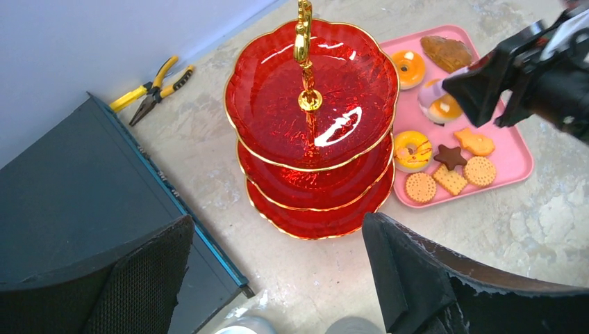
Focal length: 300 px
Prompt: Which is nearer to us in this shot, the surface at [455, 136] or the surface at [364, 74]? Answer in a sentence.
Response: For the surface at [455, 136] versus the surface at [364, 74], closer to the camera is the surface at [364, 74].

Prompt: For this image, determine the depth of the surface at [99, 57]. Answer in a sentence.
Response: The surface at [99, 57] is at a depth of 513 millimetres.

Prompt: So how far away from us is the surface at [19, 268] in this picture? Answer in a sentence.
Response: The z-distance from the camera to the surface at [19, 268] is 463 millimetres.

Prompt: How far back from the lens is the surface at [60, 265]? Answer in a sentence.
Response: The surface at [60, 265] lies at roughly 458 millimetres from the camera.

Prompt: Where along the depth axis is the surface at [136, 156], counting from the camera? Answer in a sentence.
Response: The surface at [136, 156] lies at roughly 499 millimetres from the camera.

Prompt: Give me the range from the camera to the surface at [417, 182]. Answer in a sentence.
Response: The depth of the surface at [417, 182] is 467 millimetres.

Prompt: Tell me the distance between the surface at [19, 268] and the surface at [455, 136]. Answer in a sentence.
Response: From the surface at [19, 268] to the surface at [455, 136] it is 727 millimetres.

